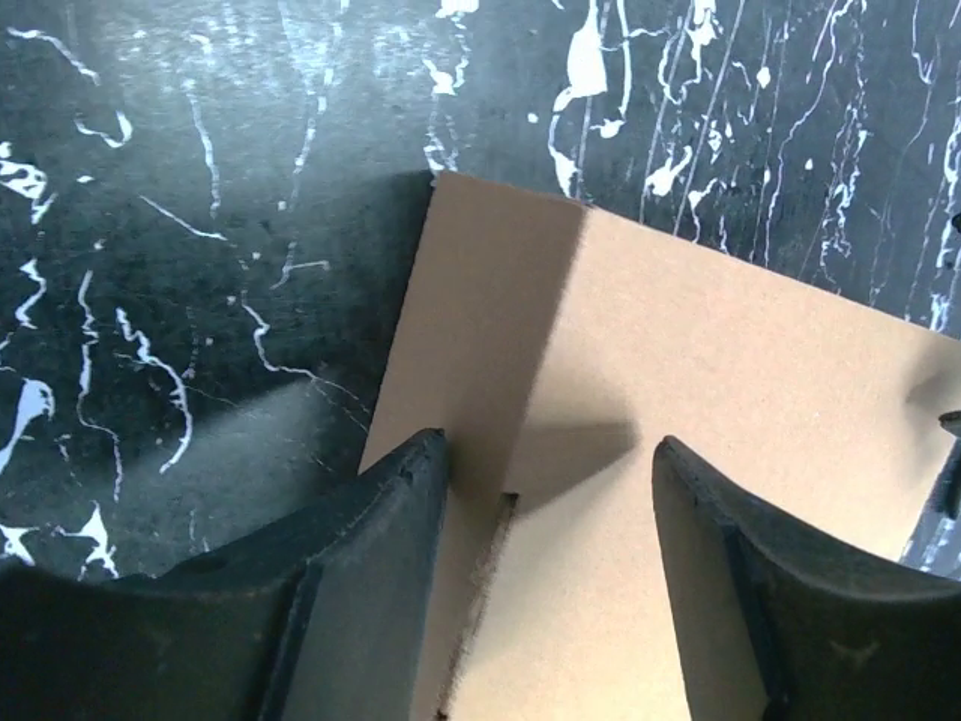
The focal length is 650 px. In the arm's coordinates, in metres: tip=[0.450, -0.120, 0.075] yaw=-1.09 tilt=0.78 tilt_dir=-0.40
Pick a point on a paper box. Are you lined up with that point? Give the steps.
Paper box: at (593, 337)
Where the gripper would land if it went straight down: (546, 443)
Error right in the picture ≈ 0.005 m
Error up in the picture ≈ 0.028 m
Picture right, in the arm's axes = (cos(yaw), sin(yaw)) = (cos(-1.09), sin(-1.09)) = (0.462, -0.887)
Picture up, in the arm's axes = (-sin(yaw), cos(yaw)) = (0.887, 0.462)
Move = error right * picture right + error up * picture up = 0.005 * (0.462, -0.887) + 0.028 * (0.887, 0.462) = (0.027, 0.009) m
New position = tip + move = (0.450, -0.120) + (0.027, 0.009) = (0.477, -0.111) m
Length of the move = sqrt(0.027^2 + 0.009^2) = 0.028 m
Lined up (within 0.02 m)? 0.028 >= 0.02, so no
